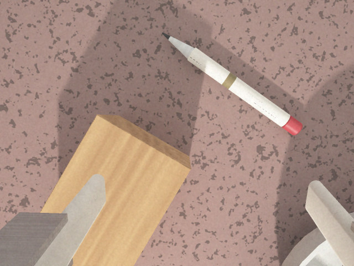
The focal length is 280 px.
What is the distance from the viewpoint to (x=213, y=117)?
211 millimetres

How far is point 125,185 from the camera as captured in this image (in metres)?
0.161

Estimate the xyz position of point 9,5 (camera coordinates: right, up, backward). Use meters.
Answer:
(-0.120, 0.092, -0.212)

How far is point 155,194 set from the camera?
0.527 ft

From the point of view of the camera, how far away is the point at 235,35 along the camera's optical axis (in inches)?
8.18

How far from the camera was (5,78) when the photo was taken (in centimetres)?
21.4

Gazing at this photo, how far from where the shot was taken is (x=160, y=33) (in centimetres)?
20.9

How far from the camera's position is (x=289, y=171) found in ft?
0.695

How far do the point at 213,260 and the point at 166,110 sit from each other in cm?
12.3

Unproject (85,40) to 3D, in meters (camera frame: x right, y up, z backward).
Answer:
(-0.067, 0.068, -0.211)

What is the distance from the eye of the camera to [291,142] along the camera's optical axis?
0.691ft

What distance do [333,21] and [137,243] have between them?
0.689 feet

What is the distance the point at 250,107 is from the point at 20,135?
0.568 feet

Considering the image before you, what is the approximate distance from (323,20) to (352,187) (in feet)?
0.435

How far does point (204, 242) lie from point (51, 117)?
0.490ft

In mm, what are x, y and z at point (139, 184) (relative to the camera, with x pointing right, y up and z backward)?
(-21, -29, -161)

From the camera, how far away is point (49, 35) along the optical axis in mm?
212
